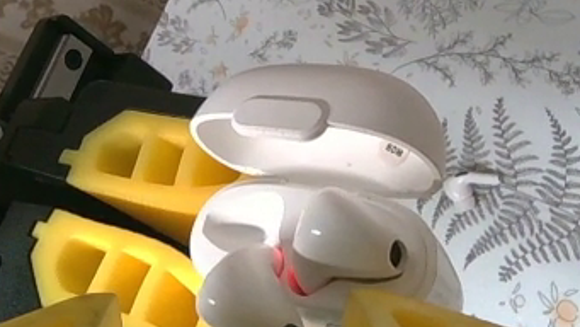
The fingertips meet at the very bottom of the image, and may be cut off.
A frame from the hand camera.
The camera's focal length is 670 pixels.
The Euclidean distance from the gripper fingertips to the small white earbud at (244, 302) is 0.006 meters.
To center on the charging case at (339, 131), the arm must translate right.
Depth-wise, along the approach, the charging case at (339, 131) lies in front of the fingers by 0.016 meters.
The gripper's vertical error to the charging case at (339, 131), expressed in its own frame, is 0.021 meters up.
